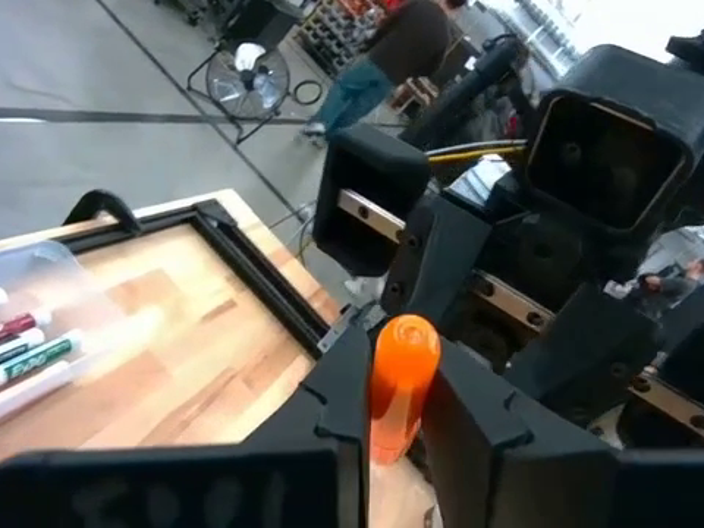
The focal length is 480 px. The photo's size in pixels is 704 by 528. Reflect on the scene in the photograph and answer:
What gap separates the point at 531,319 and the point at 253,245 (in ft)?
2.235

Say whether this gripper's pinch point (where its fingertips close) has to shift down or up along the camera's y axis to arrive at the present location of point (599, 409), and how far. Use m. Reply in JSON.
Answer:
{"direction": "down", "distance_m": 0.026}

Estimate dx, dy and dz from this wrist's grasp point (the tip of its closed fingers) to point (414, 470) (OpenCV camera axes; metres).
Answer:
(0.086, 0.300, 0.622)

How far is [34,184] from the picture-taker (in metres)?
1.739

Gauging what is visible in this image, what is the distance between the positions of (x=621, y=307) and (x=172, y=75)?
3.447 meters

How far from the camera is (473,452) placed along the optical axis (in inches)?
2.74

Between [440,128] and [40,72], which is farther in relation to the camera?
[40,72]

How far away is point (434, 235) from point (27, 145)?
2.152 meters

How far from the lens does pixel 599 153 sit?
0.151 meters

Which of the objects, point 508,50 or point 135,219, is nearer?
point 135,219

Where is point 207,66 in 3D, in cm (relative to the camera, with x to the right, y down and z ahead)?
(-96.2, -131.5, 317.0)

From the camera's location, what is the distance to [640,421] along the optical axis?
170 millimetres

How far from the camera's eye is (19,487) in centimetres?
3.6

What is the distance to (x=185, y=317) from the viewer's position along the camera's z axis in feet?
2.006

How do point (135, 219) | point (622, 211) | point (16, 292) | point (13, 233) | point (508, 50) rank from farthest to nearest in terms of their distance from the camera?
point (13, 233)
point (508, 50)
point (135, 219)
point (16, 292)
point (622, 211)

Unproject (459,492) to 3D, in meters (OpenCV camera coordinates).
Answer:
(0.017, 0.037, 0.075)

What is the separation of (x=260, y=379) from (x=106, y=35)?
2977 millimetres

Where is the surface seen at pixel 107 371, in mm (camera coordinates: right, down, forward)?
(-250, 110, 485)

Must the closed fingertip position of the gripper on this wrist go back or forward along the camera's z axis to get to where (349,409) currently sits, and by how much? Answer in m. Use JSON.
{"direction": "back", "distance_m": 0.041}

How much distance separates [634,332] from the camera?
0.140m

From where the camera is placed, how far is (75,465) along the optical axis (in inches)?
1.39

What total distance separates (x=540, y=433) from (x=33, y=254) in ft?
1.721

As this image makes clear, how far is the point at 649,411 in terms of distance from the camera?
0.166m

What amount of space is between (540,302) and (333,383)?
12.3cm

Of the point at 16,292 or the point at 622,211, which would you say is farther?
the point at 16,292

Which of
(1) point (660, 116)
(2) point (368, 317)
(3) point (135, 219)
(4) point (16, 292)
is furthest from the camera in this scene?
(2) point (368, 317)

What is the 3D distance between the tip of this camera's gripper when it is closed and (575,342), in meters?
0.068
